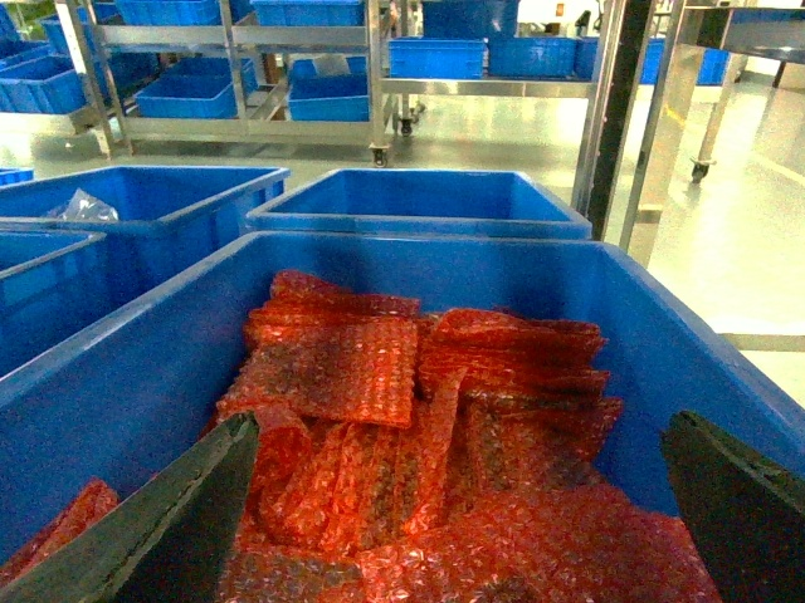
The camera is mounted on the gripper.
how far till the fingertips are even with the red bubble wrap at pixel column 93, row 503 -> 8.2 centimeters
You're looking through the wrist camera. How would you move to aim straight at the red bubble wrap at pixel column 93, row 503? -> 16.1 centimeters left / 12.8 centimeters down
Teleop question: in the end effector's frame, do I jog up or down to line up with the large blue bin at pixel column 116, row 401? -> down
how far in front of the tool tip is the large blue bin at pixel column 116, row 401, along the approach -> 13.4 centimeters
